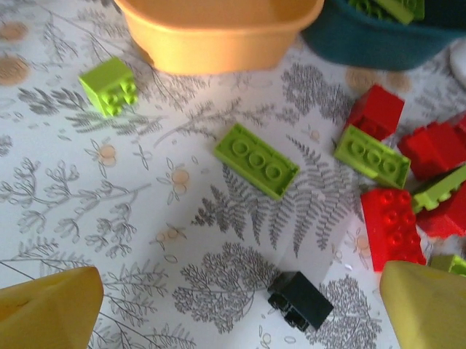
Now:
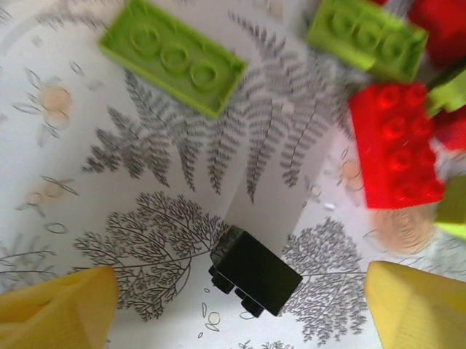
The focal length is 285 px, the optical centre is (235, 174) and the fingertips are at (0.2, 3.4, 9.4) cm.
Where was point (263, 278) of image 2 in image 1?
[309, 303]
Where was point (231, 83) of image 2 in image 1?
[289, 179]
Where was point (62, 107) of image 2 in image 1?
[184, 182]
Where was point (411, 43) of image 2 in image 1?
[401, 164]
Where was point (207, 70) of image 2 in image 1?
[275, 169]
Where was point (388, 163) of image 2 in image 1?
[387, 240]
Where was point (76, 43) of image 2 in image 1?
[195, 145]
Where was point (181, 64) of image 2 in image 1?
[260, 164]
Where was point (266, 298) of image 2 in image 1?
[311, 316]
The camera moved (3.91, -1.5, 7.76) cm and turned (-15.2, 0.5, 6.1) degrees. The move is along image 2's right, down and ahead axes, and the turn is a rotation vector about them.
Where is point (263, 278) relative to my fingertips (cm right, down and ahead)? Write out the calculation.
Same point in image 1: (309, 303)
Lens distortion: small
With the camera's turn undone = (309, 303) rotated by (15.2, -0.5, -6.1) degrees = (309, 212)
Disparity in y = 212 - 278 = -66 px
Pixels from centre = 212 - 174 = 38 px
Depth = (focal length * move down - pixels from centre * move ahead) / disparity = (285 * (-1.5) - 38 * 7.76) / (-66) = (-427.5 - 294.88) / (-66) = -722.38 / (-66) = 10.9 cm
Right of the camera = (x - centre x) * depth / focal length = (263 - 235) * 10.9 / 285 = 1.1 cm
Down from the camera = (y - centre y) * depth / focal length = (278 - 174) * 10.9 / 285 = 4.0 cm
Offset = (right, down, depth) - fingertips = (1.1, 4.0, 10.9) - (0.2, 3.4, 9.4) = (0.9, 0.6, 1.5) cm
Between the fingers? maybe
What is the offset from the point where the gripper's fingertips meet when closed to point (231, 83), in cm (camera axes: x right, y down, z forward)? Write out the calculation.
Same point in image 1: (289, 179)
Lens distortion: small
With the camera's turn undone = (289, 179) rotated by (15.2, -0.5, -6.1) degrees = (284, 96)
Disparity in x = 284 - 231 = 53 px
Pixels from centre = 284 - 235 = 49 px
Depth = (focal length * move right - pixels from centre * move ahead) / disparity = (285 * 3.91 - 49 * 7.76) / 53 = (1114.35 - 380.24) / 53 = 734.11 / 53 = 13.9 cm
Right of the camera = (x - centre x) * depth / focal length = (231 - 235) * 13.9 / 285 = -0.2 cm
Down from the camera = (y - centre y) * depth / focal length = (83 - 174) * 13.9 / 285 = -4.4 cm
Offset = (right, down, depth) - fingertips = (-0.2, -4.4, 13.9) - (0.2, 3.4, 9.4) = (-0.4, -7.8, 4.5) cm
Between the fingers? no
